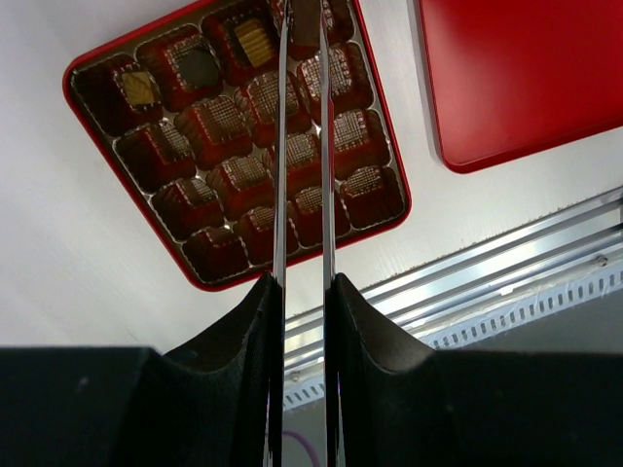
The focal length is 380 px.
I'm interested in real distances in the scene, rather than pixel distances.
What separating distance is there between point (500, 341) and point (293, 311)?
0.809 feet

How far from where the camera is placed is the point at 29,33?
0.26m

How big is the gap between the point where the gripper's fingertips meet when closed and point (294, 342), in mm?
286

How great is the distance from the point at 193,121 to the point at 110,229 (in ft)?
0.48

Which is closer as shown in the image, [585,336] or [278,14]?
[278,14]

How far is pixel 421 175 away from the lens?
0.33 m

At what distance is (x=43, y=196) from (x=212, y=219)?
0.499 ft

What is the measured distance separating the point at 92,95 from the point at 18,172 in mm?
127

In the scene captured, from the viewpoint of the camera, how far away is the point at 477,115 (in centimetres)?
30.7

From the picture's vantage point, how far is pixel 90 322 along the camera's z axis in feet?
1.26

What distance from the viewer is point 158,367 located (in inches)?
1.54

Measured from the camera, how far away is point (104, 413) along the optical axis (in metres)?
0.03

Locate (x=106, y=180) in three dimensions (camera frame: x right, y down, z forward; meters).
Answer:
(-0.169, -0.045, 0.311)

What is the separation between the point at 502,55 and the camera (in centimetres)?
28.6

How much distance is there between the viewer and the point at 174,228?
0.28 metres

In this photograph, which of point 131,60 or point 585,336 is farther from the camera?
point 585,336

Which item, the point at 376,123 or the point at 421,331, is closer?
the point at 376,123

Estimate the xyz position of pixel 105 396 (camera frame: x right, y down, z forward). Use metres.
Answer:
(-0.017, 0.013, 0.032)

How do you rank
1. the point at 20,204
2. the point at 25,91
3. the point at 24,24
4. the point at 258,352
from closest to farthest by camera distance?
the point at 258,352 → the point at 24,24 → the point at 25,91 → the point at 20,204

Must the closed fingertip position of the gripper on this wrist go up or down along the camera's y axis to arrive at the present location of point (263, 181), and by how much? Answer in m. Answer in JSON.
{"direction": "up", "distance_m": 0.058}

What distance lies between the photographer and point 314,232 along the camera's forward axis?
0.999 feet

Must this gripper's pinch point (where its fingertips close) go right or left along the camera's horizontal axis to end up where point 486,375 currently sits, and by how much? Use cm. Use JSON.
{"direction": "right", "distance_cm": 1.8}

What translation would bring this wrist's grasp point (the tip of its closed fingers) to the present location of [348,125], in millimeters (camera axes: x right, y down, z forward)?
(29, -97, 123)

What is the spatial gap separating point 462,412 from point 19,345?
1.595 ft

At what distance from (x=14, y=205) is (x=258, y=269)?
0.21 meters

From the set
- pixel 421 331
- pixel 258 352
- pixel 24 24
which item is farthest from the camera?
pixel 421 331

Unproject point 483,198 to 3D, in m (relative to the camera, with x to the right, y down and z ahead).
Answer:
(0.156, -0.034, 0.348)
